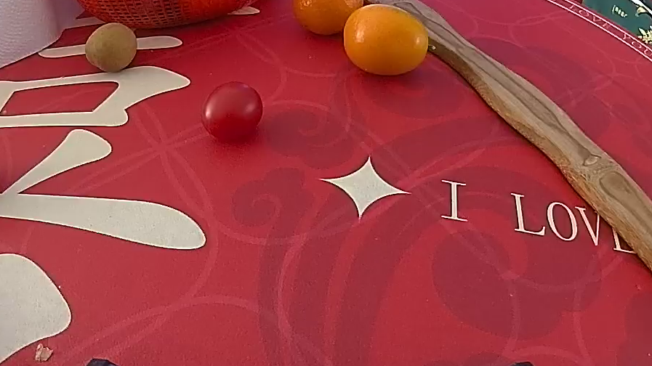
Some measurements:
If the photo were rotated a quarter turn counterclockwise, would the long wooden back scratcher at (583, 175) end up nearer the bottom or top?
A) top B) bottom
A
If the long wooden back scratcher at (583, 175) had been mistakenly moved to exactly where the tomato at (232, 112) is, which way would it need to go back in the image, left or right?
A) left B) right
B
